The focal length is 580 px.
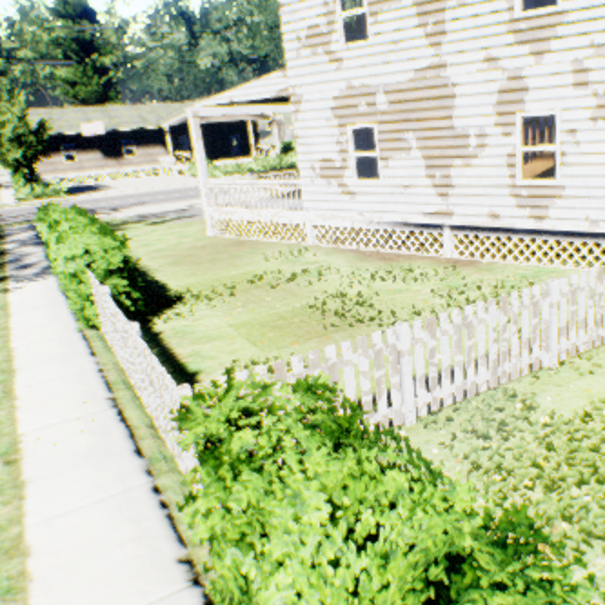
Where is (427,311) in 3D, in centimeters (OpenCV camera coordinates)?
(245, 17, 1091)

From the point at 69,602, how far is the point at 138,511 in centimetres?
112

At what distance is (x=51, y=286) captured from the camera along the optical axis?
1627cm

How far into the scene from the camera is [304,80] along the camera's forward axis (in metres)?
16.6

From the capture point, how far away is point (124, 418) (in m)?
8.04

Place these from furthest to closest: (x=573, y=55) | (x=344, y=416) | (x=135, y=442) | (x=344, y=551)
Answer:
(x=573, y=55), (x=135, y=442), (x=344, y=416), (x=344, y=551)

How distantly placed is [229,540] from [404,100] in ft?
42.9

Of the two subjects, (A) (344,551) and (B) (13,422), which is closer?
(A) (344,551)

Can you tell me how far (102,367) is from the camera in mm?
9965

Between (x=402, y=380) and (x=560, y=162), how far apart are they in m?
7.90

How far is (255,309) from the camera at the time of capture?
1240cm

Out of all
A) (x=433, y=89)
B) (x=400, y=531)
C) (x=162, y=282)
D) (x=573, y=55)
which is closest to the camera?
(x=400, y=531)

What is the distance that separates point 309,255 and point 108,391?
8971 mm

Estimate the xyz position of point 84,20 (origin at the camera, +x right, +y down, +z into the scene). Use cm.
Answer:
(-2135, -2849, 6330)

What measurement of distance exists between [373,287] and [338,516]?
10.2 metres

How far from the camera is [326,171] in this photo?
1699cm

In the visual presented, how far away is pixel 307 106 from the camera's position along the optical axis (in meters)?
16.8

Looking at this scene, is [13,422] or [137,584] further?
[13,422]

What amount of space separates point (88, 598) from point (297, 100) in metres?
14.7

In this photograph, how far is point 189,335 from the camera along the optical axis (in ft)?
37.2

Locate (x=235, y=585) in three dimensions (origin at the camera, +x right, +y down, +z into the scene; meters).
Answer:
(-0.38, 1.70, 3.60)

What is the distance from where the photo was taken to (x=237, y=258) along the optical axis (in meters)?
17.6

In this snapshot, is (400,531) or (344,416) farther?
(344,416)
